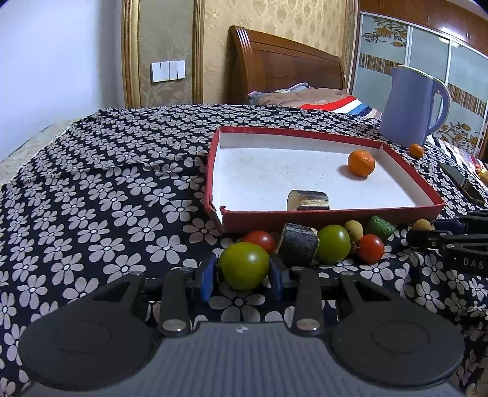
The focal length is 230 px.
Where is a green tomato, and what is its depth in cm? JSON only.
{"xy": [243, 262], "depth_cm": 13.3}
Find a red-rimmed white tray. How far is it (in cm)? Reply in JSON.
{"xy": [255, 164], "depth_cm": 32.2}
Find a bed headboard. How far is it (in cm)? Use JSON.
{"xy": [268, 62], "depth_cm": 123.9}
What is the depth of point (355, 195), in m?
0.279
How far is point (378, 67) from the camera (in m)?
2.545
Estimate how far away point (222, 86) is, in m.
1.183
